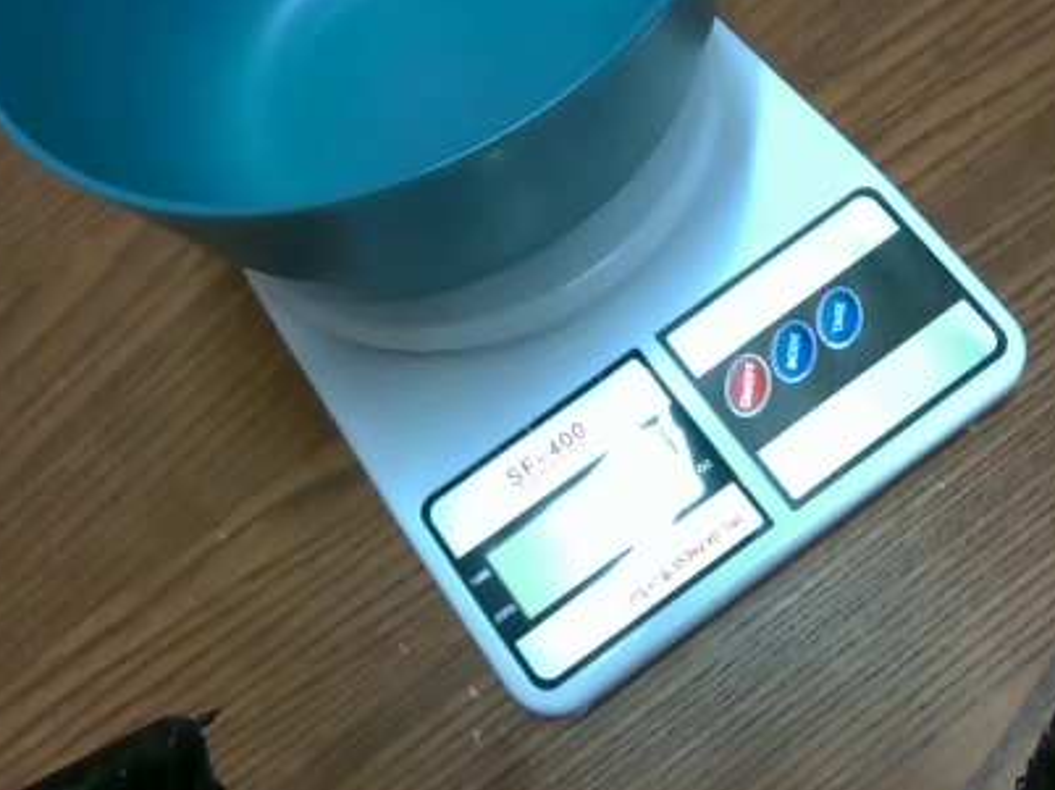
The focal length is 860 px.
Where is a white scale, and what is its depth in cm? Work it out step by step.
Pixel: (620, 413)
Edge pixels: (391, 510), (887, 179)
Span in pixels = √((887 − 391)² + (510 − 179)²) = 596 px
Actual span ≈ 15.1 cm
Distance = focal length × actual span / span in pixels = 860 × 15.1 / 596 = 21.8 cm
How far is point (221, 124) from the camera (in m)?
0.221
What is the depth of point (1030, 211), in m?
0.233
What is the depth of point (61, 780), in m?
0.076
